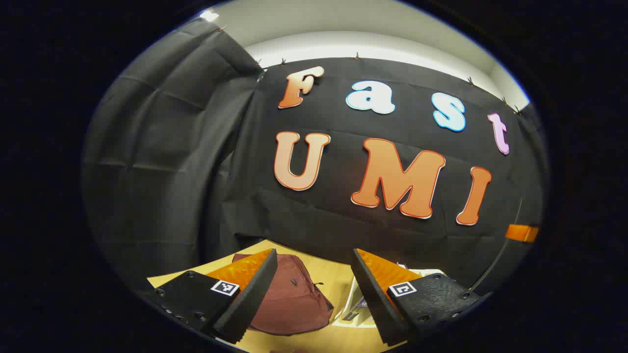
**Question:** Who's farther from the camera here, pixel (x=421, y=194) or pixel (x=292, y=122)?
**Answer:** pixel (x=292, y=122)

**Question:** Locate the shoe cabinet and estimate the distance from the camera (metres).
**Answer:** Not visible

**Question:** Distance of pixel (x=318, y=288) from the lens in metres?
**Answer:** 0.467

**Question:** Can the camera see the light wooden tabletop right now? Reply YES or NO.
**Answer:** YES

